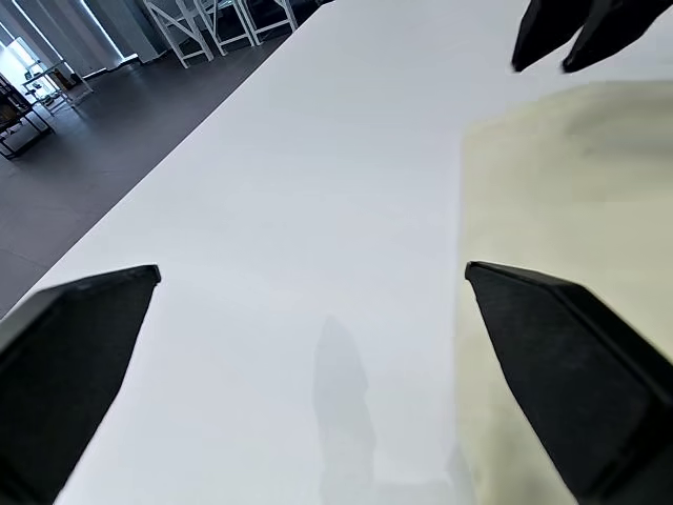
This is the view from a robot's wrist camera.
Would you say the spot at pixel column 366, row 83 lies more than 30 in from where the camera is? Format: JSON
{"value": false}
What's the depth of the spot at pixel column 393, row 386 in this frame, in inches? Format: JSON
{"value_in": 5.7}
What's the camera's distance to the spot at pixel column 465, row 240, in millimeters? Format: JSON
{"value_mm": 185}
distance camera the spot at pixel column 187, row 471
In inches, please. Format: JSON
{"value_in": 6.1}
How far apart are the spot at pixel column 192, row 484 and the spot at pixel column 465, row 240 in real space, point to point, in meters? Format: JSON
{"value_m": 0.189}
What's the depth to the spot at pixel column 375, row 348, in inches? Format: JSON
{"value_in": 6.3}
